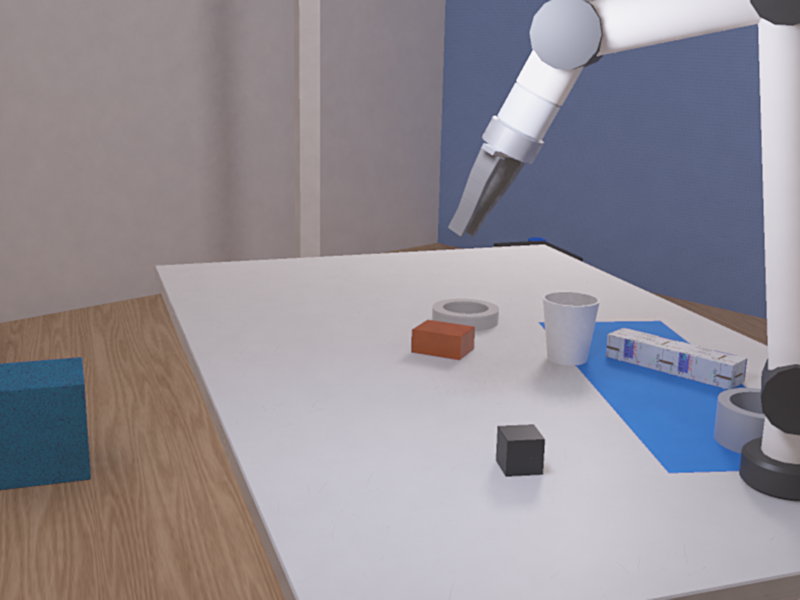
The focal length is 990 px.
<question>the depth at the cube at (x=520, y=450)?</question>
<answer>~106.1 centimeters</answer>
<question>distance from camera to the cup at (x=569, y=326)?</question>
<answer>~140.6 centimeters</answer>
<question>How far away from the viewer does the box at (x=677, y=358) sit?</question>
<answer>~138.9 centimeters</answer>
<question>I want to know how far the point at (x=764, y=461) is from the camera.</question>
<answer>~103.6 centimeters</answer>
